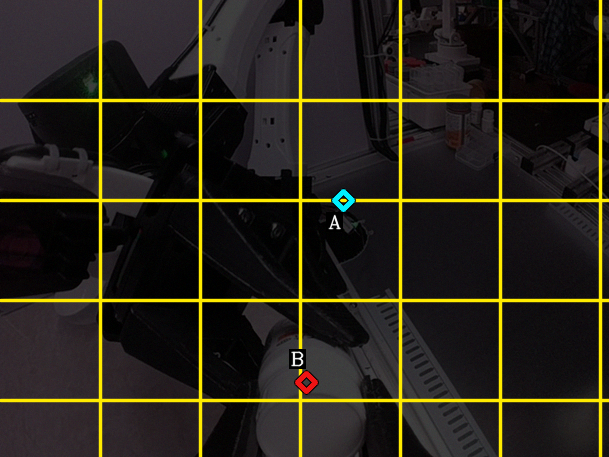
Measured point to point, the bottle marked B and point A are 521 mm apart.
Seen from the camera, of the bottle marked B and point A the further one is point A.
